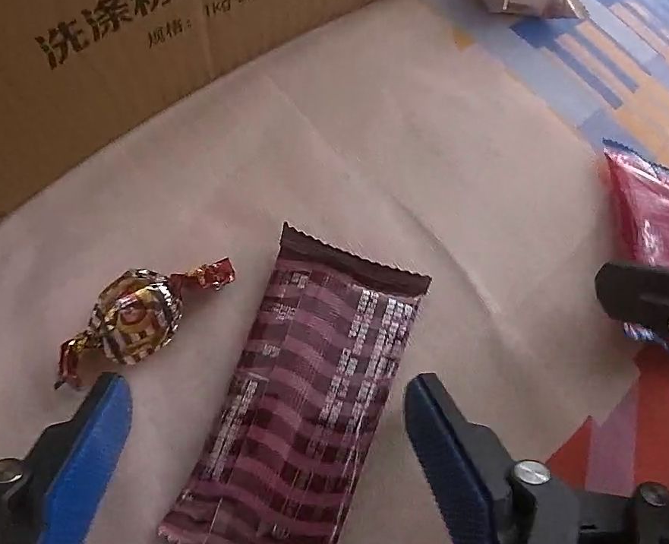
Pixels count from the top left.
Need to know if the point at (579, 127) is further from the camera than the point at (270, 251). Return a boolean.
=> true
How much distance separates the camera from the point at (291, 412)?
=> about 0.119 m
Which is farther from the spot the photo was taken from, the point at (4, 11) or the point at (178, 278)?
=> the point at (178, 278)
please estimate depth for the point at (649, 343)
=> about 0.140 m
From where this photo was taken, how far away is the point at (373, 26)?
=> about 0.183 m
